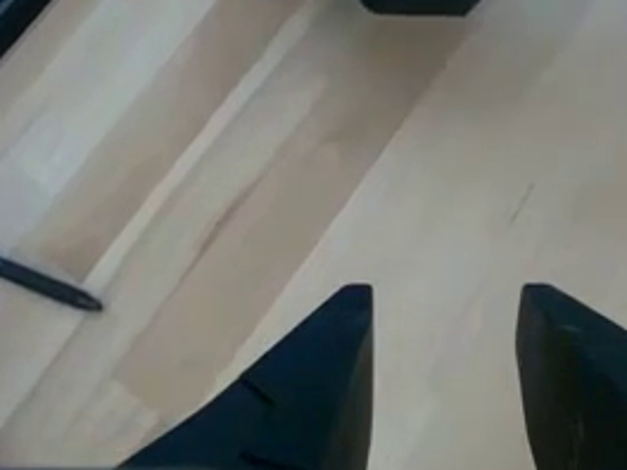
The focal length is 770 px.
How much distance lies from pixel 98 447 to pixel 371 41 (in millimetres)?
249

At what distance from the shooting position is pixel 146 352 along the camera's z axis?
0.389m

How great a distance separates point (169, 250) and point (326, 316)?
31.7 cm

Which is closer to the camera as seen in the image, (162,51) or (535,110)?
(535,110)

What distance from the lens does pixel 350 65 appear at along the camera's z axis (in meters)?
0.416

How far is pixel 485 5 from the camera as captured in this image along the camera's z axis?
0.407 metres

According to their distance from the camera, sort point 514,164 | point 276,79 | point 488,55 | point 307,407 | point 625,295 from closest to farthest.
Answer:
1. point 307,407
2. point 625,295
3. point 514,164
4. point 488,55
5. point 276,79

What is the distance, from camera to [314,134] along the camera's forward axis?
16.00 inches

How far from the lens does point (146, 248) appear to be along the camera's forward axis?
40.9 cm

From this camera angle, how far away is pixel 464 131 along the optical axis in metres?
0.385

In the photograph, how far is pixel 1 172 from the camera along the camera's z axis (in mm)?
449

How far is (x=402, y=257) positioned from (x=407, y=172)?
0.045m

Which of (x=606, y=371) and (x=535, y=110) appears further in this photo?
(x=535, y=110)

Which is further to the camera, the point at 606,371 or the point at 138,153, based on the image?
the point at 138,153

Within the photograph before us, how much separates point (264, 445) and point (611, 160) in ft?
1.097

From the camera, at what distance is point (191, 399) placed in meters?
0.374

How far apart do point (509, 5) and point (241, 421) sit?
37.9cm

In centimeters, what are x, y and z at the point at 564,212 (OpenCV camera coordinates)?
(11.9, -1.1, 35.7)

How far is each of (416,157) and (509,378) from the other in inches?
4.67

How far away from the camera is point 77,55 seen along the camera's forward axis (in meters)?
0.466

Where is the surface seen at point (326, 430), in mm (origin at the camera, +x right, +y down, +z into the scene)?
(1, 17, 68)

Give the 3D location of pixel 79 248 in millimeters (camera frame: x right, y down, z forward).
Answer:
(-123, 6, 419)

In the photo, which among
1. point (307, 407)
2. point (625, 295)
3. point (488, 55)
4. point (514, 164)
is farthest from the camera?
point (488, 55)
